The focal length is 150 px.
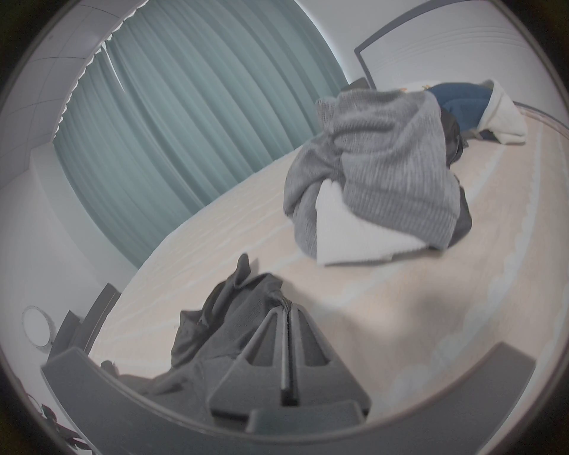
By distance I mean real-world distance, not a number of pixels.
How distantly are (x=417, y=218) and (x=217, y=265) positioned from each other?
0.952ft

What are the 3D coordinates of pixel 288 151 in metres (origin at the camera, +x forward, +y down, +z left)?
(1.213, -0.644, -0.035)

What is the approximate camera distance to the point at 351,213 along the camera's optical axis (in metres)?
0.119

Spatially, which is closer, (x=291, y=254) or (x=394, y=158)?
(x=394, y=158)

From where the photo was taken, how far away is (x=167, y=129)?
0.960 m

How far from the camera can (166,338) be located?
174 millimetres

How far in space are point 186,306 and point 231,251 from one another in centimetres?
12.8

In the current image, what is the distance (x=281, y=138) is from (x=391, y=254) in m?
1.303

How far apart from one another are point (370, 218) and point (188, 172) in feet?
4.879

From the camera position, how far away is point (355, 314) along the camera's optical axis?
10.0 cm

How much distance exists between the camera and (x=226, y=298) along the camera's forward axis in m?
0.156

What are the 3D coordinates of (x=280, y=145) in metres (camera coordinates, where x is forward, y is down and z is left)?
(1.179, -0.685, 0.032)

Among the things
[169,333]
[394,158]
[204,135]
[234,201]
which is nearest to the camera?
[394,158]

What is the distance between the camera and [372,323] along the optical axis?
8.9 centimetres

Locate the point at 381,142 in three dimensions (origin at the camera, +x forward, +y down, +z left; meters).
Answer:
(0.100, -0.067, -0.077)

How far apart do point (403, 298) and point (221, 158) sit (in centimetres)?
138.5

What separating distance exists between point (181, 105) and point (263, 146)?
0.790 metres

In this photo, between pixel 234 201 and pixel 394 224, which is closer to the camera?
pixel 394 224

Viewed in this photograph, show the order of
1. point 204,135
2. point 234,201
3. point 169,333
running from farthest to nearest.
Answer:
point 204,135 → point 234,201 → point 169,333

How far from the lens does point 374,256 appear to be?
0.104 m

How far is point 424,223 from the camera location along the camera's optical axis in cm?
7.5

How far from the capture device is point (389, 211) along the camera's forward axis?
0.087 meters

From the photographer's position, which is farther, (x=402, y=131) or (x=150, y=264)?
(x=150, y=264)
